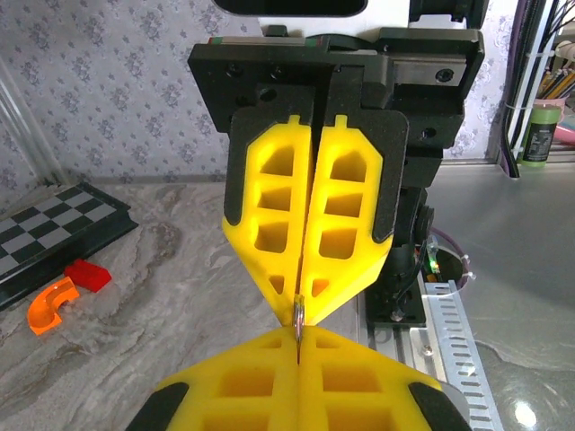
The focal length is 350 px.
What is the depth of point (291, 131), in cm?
11.1
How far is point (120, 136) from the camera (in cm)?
78.9
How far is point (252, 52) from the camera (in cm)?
11.9
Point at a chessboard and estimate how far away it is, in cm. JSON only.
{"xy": [75, 224], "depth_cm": 58.6}
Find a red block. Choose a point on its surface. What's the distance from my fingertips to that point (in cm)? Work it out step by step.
Where the fingertips would meet: pixel (296, 348), depth ≈ 9.3 cm
Red block: pixel (86, 274), depth ≈ 51.5 cm
Forward = object depth - fingertip depth = 51.5 - 9.3 = 42.2 cm
Right of the fingertips ≈ -30.4 cm
Down from the fingertips ≈ 5.1 cm
Straight-line distance = sqrt(forward^2 + right^2 + down^2) = sqrt(42.2^2 + (-30.4)^2 + 5.1^2) = 52.3 cm
